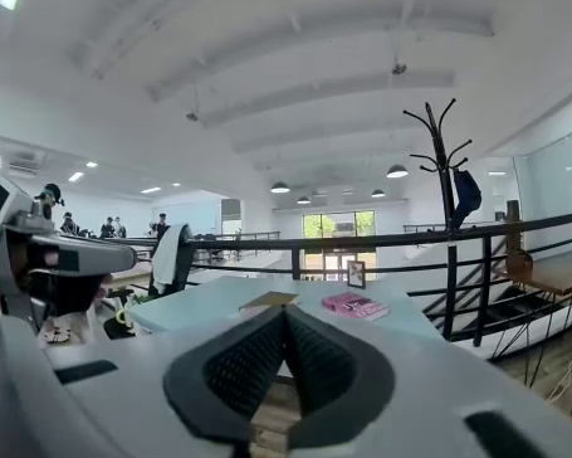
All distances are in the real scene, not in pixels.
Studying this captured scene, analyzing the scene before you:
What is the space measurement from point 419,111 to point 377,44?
7.124ft

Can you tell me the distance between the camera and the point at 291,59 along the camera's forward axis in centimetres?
233.5

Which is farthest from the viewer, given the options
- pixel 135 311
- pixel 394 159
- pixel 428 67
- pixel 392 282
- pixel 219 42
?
pixel 394 159

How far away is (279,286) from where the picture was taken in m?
1.157

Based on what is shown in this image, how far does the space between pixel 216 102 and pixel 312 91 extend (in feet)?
6.438

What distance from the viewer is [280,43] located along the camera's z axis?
1928 millimetres

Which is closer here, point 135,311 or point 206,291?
point 135,311

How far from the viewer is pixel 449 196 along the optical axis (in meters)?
0.771

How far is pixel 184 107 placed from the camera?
3120 mm

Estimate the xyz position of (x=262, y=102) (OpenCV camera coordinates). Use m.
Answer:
(-0.496, -2.610, 3.388)

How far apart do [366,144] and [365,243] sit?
4735 mm

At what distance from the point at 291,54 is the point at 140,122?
3.064 meters

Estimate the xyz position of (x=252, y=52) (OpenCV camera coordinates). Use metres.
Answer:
(-0.501, -2.583, 2.069)

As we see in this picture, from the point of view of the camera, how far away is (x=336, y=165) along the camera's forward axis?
6.179 m

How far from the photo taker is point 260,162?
6020mm

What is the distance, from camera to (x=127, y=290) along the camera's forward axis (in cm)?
126.8

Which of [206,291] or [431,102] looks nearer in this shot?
[206,291]

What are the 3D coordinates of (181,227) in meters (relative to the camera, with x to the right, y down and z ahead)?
(-0.838, -0.004, 1.404)

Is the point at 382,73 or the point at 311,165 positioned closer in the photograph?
the point at 382,73

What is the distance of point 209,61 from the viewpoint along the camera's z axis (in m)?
2.143

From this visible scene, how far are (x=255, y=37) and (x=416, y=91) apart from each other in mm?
3195

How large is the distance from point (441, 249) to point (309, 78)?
3.551 m

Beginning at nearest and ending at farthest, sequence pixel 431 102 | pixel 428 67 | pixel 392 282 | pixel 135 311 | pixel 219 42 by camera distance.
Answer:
pixel 135 311 → pixel 392 282 → pixel 219 42 → pixel 428 67 → pixel 431 102
